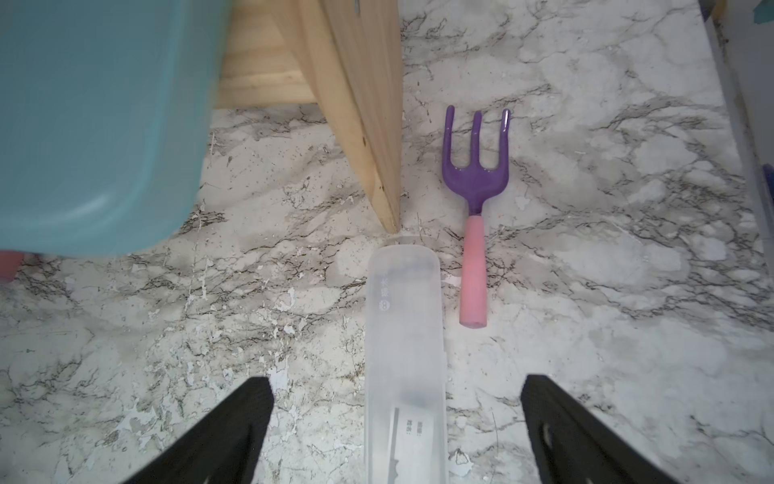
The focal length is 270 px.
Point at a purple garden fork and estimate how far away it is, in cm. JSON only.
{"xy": [474, 182], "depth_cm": 28.8}
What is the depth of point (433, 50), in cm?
34.0
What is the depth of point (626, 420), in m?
0.240
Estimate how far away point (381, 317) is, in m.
0.268
